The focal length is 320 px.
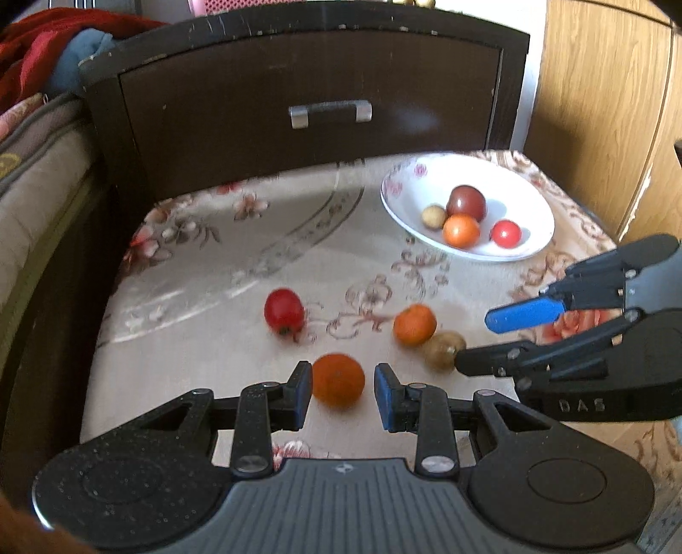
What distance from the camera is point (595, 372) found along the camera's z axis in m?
0.093

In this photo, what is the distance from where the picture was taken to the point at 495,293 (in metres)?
0.258

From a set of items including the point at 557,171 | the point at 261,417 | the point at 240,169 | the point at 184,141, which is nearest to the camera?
the point at 261,417

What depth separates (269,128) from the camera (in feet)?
1.038

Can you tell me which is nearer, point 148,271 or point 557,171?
point 148,271

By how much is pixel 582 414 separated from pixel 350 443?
136mm

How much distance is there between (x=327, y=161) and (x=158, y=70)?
0.765 feet

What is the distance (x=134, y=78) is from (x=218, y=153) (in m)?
0.144

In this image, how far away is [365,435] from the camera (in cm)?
18.7

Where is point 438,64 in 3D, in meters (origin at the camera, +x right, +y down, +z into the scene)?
(0.115, -0.277, 0.295)

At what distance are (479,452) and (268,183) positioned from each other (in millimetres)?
351

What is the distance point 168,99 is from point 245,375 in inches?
11.69

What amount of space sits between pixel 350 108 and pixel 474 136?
7.55 inches

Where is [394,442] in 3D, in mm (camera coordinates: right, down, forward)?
(32, 94, 184)

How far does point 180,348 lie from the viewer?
0.224 m

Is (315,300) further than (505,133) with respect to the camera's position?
No

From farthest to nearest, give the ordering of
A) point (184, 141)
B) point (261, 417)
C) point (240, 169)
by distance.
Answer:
point (240, 169), point (184, 141), point (261, 417)

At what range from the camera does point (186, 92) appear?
256 mm

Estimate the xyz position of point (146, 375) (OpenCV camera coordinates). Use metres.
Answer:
(-0.152, 0.062, 0.206)

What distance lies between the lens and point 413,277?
0.274m

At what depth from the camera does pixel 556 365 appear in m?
0.116

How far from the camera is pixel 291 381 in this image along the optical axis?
12.4 cm

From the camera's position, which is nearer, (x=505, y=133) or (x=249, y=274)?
(x=249, y=274)
